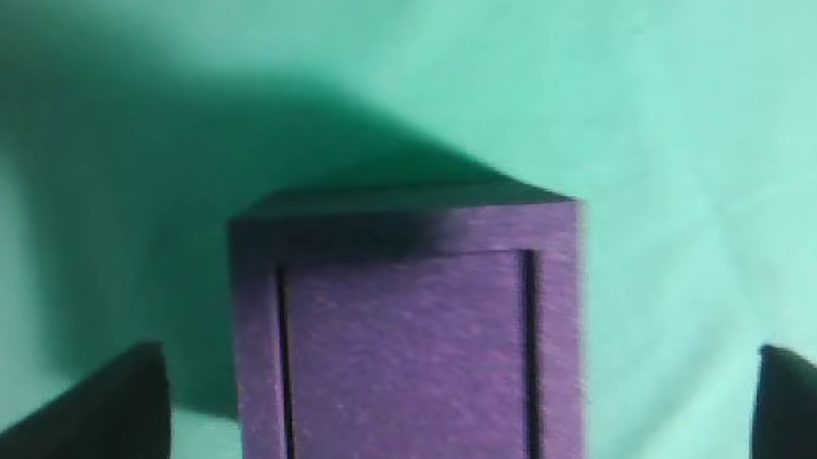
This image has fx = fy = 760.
the cube block at (405, 370) above/below tool axis (wrist cam): Down by 44 mm
L/R of the cube block at (405, 370) w.r.t. gripper: Left
forward distance from the jaw tips along the gripper's axis to the cube block at (405, 370): 48 mm
